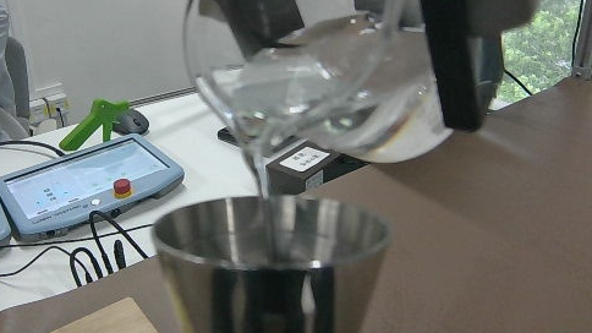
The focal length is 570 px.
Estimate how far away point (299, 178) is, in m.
0.914
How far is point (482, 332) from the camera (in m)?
0.548
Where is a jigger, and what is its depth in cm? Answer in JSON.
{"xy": [270, 290], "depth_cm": 9.5}
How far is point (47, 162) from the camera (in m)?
1.097
